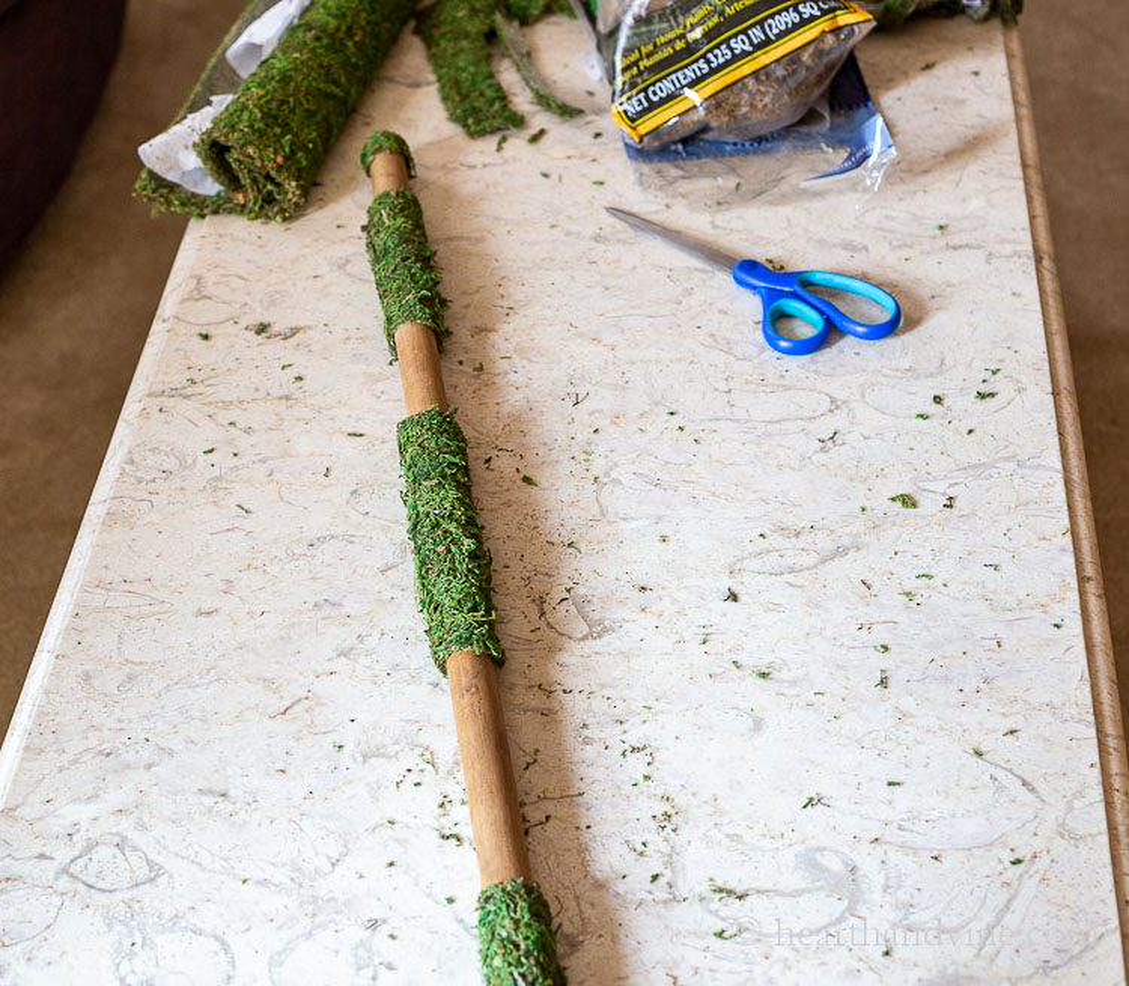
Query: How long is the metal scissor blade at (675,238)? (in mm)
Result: 92 millimeters
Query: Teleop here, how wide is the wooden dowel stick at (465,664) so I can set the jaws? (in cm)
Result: 2.2 centimeters
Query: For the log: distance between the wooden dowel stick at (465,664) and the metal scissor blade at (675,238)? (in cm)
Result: 34.6 centimeters
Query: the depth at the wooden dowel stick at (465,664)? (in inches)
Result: 33.9 inches
